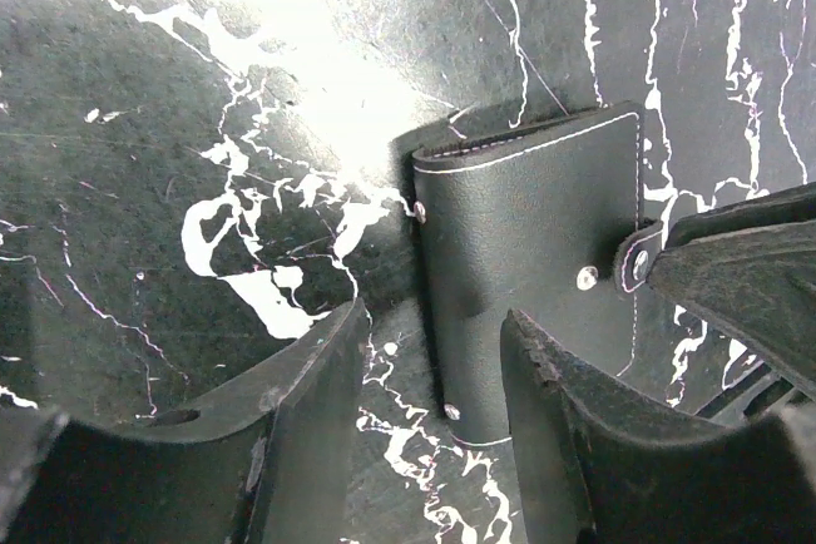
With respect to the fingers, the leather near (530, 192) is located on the right.
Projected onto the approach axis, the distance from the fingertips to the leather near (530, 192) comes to 3.2 cm.
